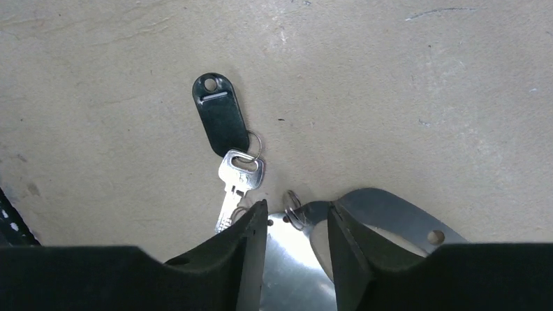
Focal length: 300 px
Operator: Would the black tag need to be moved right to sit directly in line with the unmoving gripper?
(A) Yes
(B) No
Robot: (A)
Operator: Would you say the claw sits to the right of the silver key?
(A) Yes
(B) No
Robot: (A)
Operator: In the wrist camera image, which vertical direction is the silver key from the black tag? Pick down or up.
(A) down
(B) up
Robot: (A)
